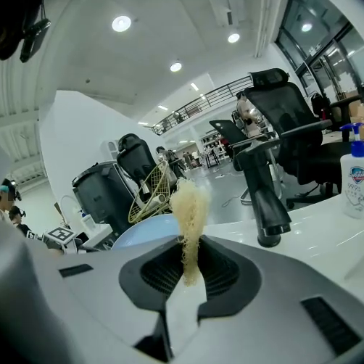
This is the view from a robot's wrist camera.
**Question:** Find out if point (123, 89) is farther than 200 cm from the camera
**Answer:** yes

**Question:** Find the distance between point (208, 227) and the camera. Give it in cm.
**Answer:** 26.9 cm

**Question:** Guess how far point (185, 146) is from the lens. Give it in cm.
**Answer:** 577.6 cm

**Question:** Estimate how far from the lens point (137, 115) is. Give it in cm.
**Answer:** 572.8 cm

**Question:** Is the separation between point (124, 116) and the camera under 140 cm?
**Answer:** no

